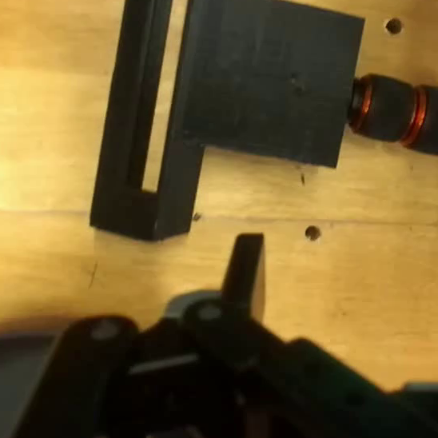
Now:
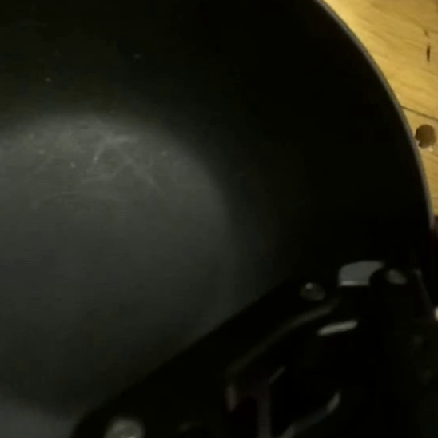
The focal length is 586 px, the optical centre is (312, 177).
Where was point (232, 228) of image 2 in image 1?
hidden
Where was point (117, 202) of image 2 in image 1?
hidden
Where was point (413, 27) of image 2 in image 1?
[288, 167]
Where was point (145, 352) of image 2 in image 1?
hidden
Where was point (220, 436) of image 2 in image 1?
on the gripper
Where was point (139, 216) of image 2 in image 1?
hidden
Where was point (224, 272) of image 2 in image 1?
hidden
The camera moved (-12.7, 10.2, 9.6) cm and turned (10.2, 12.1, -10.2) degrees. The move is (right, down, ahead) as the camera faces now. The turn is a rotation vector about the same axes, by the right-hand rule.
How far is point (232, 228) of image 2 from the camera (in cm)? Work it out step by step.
Same point in image 1: hidden, so can't triangulate
Depth by eye ≈ 18.6 cm
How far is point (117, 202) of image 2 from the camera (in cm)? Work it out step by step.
Same point in image 1: hidden, so can't triangulate
Depth by eye ≈ 17.6 cm
